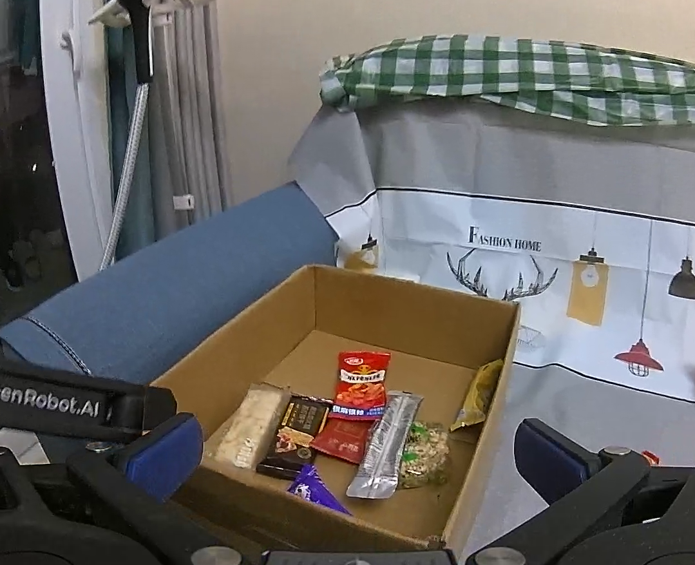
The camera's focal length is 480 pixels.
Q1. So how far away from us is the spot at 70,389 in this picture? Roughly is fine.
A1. ~14 centimetres

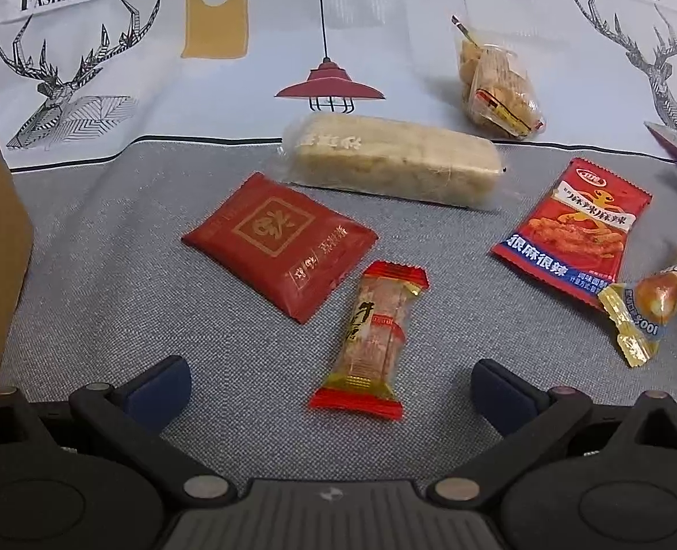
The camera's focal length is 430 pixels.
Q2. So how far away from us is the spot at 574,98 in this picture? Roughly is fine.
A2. ~30 centimetres

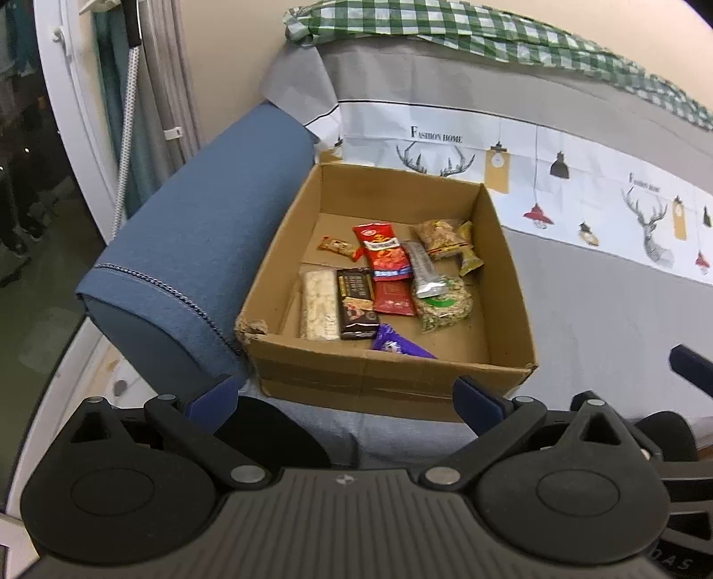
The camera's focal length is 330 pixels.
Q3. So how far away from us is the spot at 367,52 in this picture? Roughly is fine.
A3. ~58 centimetres

